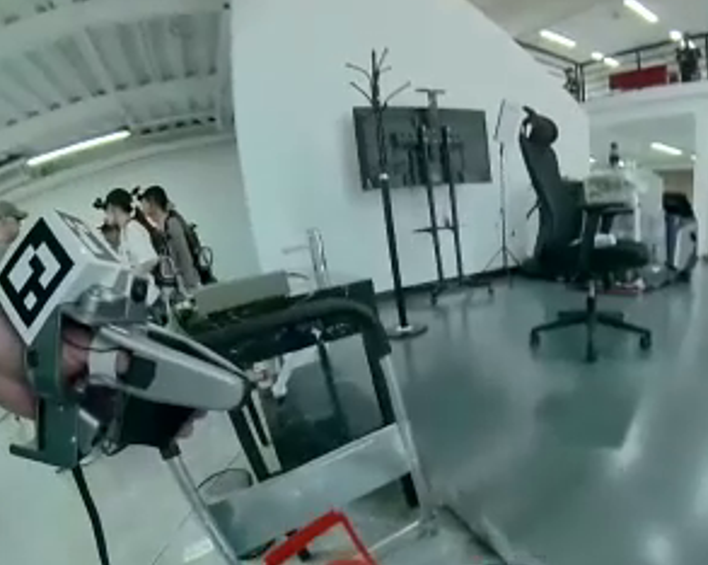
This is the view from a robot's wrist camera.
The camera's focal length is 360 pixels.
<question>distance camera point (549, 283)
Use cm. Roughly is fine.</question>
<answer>The depth is 321 cm.</answer>
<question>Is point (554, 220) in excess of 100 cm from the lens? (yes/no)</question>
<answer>yes</answer>
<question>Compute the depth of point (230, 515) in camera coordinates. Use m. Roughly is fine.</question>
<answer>Looks like 0.73 m.</answer>
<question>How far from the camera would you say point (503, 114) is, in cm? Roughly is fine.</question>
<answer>334 cm from the camera.</answer>
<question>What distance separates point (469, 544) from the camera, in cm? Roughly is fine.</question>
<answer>It's 76 cm away.</answer>
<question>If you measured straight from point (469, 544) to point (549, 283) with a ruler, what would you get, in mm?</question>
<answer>It's about 3009 mm.</answer>
